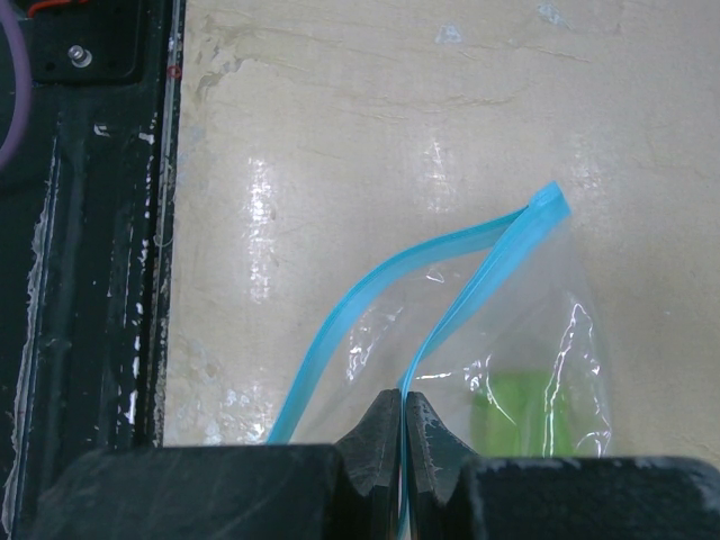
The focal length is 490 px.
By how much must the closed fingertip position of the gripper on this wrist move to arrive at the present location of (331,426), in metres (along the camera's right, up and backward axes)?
(-0.029, -0.051, -0.134)

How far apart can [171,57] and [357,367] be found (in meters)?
0.242

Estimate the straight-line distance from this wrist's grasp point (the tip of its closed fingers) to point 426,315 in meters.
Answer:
0.141

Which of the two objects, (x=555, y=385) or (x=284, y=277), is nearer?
(x=555, y=385)

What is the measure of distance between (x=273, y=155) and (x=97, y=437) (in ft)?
0.639

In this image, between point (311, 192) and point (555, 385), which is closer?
point (555, 385)

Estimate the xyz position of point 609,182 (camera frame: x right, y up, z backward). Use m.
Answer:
(0.154, 0.054, -0.287)

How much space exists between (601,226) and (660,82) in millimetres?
108

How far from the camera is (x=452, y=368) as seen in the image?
0.272 metres

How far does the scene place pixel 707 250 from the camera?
271mm

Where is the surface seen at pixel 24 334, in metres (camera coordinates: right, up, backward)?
(-0.197, -0.038, -0.307)

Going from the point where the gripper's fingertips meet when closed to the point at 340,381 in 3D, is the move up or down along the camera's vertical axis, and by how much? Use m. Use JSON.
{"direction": "down", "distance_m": 0.026}

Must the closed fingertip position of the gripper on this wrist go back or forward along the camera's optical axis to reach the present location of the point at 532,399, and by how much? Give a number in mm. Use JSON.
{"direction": "forward", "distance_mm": 114}

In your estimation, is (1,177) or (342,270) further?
(1,177)

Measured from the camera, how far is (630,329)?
26.8 centimetres

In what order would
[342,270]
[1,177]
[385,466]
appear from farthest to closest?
[1,177] → [342,270] → [385,466]

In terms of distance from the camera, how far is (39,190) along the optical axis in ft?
1.070

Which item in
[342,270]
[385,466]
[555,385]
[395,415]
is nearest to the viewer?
[385,466]

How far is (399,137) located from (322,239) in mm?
81

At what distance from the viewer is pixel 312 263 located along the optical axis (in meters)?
0.301

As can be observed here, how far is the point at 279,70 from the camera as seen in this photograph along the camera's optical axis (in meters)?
0.332

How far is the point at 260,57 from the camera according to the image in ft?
1.102

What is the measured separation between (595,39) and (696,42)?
6.7 cm

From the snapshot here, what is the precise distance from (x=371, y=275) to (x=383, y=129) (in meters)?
0.095

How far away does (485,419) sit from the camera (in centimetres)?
26.1

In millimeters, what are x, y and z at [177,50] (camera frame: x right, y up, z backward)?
(-122, 148, -344)

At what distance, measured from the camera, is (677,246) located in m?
0.274
